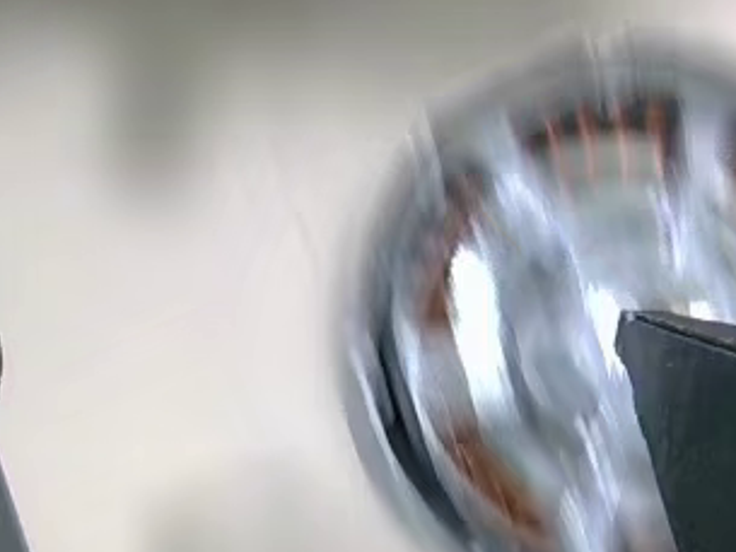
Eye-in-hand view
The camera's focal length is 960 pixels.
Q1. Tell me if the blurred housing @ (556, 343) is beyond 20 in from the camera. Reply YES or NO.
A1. NO.

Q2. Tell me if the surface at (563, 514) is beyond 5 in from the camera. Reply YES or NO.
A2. YES.

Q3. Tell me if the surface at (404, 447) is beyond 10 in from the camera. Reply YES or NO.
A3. NO.

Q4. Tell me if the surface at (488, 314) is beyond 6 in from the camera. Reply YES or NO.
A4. YES.

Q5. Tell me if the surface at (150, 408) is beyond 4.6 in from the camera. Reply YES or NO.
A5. YES.

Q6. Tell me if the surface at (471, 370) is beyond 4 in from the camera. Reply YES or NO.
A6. YES.

